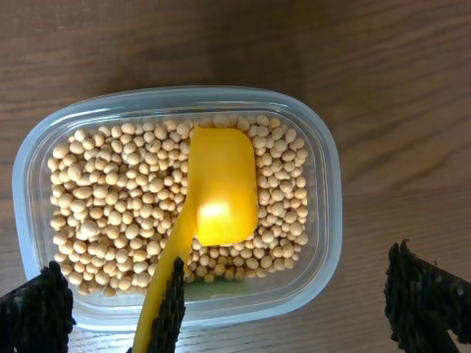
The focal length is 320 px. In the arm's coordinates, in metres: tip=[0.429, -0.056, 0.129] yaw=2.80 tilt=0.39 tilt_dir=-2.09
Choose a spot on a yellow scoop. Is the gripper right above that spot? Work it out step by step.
Yellow scoop: at (218, 215)
Going straight down, the gripper lands at: (209, 240)
Offset right in the picture ≈ 0.004 m
Offset up in the picture ≈ 0.014 m
Picture right, in the arm's axes = (cos(yaw), sin(yaw)) = (cos(2.80), sin(2.80)) = (-0.942, 0.335)
Picture up, in the arm's axes = (-sin(yaw), cos(yaw)) = (-0.335, -0.942)
Move = offset right * picture right + offset up * picture up = 0.004 * (-0.942, 0.335) + 0.014 * (-0.335, -0.942) = (-0.008, -0.012) m
Target = tip + move = (0.429, -0.056) + (-0.008, -0.012) = (0.421, -0.068) m
Length of the move = sqrt((-0.008)^2 + (-0.012)^2) = 0.014 m
Lined up (within 0.02 m)? 0.014 < 0.02, so yes
